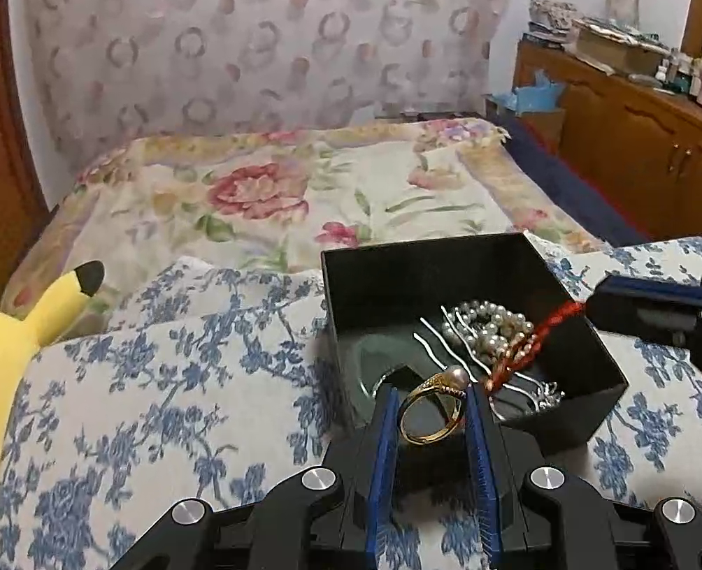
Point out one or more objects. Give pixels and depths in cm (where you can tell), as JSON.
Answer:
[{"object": "blue-flowered white cloth", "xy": [154, 408], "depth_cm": 23.4}, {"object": "floral bedspread", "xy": [294, 192], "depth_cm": 101.4}, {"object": "pearl", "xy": [432, 408]}, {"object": "black box", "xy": [574, 415], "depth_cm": 16.9}, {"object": "red cord", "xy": [536, 341]}]

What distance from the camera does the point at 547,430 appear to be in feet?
0.565

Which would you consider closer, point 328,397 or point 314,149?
point 328,397

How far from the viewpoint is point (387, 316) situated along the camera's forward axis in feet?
0.886

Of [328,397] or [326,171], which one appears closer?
[328,397]

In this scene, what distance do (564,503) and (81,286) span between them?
62.3 cm

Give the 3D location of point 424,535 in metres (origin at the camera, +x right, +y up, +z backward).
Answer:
(0.030, -0.117, -0.174)

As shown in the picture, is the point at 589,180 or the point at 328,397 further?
the point at 589,180

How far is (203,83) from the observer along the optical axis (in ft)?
5.646

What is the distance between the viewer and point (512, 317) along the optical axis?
24.7 centimetres

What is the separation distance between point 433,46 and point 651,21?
1094 mm

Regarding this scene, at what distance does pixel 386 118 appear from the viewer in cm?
203.7

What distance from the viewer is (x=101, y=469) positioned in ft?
0.659

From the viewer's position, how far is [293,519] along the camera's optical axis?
70mm

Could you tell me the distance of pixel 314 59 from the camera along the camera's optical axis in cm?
177.5

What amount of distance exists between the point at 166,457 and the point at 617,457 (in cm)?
25.0

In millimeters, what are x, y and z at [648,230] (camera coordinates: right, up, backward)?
(1097, 214, -1318)

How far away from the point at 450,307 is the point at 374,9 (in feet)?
6.152
